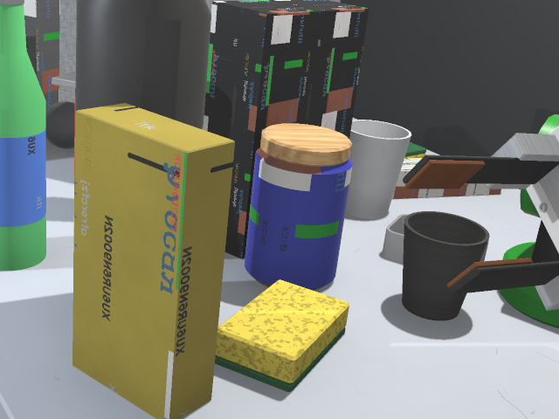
Guess how far the sponge at (281,334) is from the lens.
A: 6.7 inches
B: 36.7 inches
C: 20.9 inches
D: 11.8 inches

C

Camera-to-ball at (60,124) range?
A: 20.0 inches
B: 35.6 inches
C: 11.2 inches
D: 6.3 inches

B

Order the cup at (375,166) and the spot at (160,176) by distance to the camera: which is closest?
A: the cup at (375,166)
B: the spot at (160,176)

B

Report the depth value at the spot at (314,381).
A: 30.0 inches
B: 43.0 inches
C: 20.9 inches

C

Say the depth of the bottle at (5,146).
A: 46.6 inches
B: 11.7 inches
C: 23.3 inches

C

whether the spot at (157,231) is farther from the viewer than the spot at (404,60)
A: No
B: Yes

A

How far off is the spot at (265,280) from whoever took this picture?
A: 25.5 inches
B: 40.2 inches

A

